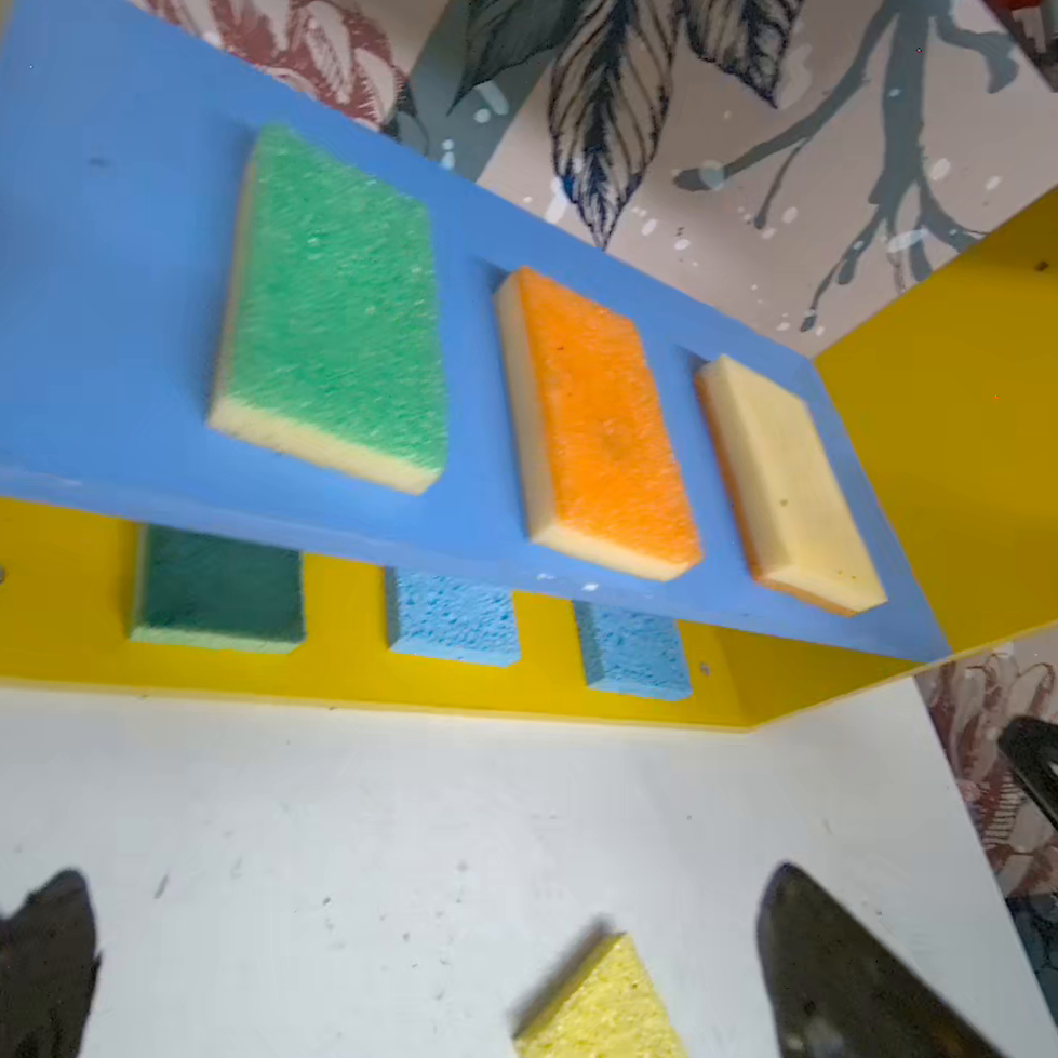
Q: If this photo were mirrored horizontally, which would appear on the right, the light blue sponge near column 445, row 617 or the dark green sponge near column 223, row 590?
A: the dark green sponge
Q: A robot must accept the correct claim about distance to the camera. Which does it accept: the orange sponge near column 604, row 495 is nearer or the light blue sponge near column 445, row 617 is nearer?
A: the orange sponge is nearer
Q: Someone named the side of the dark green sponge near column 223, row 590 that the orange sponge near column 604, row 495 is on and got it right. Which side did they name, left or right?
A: right
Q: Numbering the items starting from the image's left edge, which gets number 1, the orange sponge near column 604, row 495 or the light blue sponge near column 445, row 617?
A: the light blue sponge
